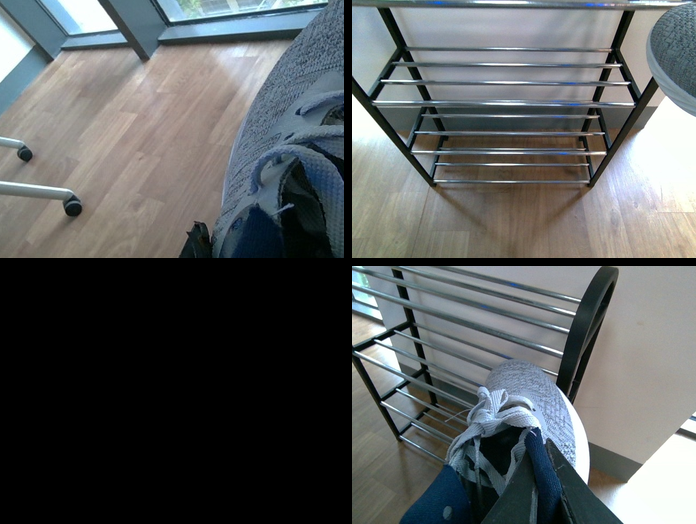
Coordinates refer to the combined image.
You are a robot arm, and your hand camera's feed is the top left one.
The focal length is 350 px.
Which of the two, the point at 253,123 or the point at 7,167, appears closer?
the point at 253,123

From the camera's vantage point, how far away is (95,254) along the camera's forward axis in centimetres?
86.9

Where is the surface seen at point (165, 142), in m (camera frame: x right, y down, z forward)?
(-0.018, 0.040, 1.033)

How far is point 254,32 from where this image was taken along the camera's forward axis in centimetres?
117.2

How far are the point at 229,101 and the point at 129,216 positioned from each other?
16.85 inches

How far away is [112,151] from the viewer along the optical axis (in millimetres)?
1128

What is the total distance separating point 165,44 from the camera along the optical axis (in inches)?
58.04

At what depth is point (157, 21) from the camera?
144.8cm

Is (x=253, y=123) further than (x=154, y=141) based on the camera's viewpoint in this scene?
No

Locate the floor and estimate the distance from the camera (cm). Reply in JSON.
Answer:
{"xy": [124, 143], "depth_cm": 112.6}

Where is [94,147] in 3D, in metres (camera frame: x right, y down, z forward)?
(-0.262, 0.064, 1.196)

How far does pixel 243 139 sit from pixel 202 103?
0.955 metres

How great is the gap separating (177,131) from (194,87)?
191mm

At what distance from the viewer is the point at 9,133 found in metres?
1.619

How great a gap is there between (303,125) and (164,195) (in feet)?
2.670

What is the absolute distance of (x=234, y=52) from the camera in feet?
3.899

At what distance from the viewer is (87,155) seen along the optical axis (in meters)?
1.181

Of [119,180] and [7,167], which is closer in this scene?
[119,180]
